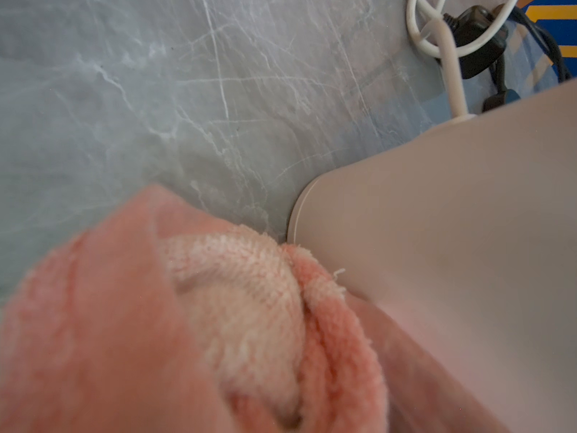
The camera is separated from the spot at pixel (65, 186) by 9.0 centimeters.
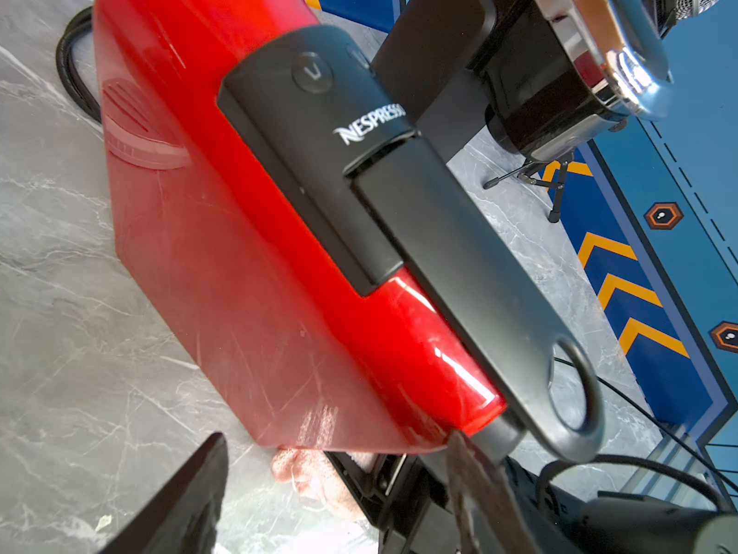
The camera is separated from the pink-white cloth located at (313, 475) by 23.6 centimeters.
